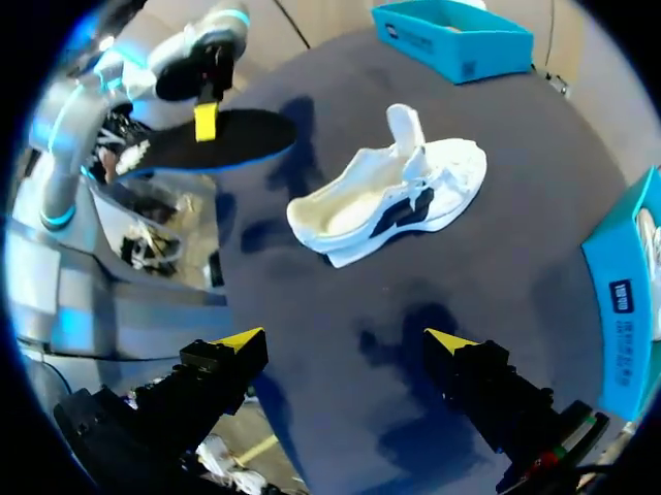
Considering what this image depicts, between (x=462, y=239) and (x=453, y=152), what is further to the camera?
(x=462, y=239)

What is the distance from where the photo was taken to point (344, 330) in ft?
1.009

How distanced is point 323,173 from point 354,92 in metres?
0.242

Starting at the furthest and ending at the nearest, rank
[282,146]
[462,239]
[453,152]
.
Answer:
[462,239] > [453,152] > [282,146]

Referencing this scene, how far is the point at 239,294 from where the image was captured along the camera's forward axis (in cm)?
38.8

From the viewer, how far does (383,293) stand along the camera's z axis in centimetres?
30.0

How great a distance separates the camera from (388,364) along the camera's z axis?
10.85 inches

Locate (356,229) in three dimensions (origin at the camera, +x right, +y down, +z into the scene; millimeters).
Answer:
(13, -28, 246)

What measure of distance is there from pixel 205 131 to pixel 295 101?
416 mm

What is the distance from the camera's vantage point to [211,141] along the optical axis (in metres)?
0.172

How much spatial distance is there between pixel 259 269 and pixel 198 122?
28.0 cm

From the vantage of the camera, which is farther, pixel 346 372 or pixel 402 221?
pixel 346 372

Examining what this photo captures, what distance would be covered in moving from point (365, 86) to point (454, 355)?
550mm

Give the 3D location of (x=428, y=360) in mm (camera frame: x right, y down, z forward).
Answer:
(42, 53, 94)

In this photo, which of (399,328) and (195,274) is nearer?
(399,328)

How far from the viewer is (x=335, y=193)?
0.272 meters

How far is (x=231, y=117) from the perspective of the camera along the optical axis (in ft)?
0.612

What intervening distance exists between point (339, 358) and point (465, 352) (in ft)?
0.869

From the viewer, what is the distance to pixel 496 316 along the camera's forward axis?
23.9 cm

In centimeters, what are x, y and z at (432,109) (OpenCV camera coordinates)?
(17.0, -28.1, 33.2)

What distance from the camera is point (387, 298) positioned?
0.297 m

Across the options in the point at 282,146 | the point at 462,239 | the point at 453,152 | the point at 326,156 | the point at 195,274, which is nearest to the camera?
the point at 282,146

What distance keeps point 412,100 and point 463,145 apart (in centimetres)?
19.7
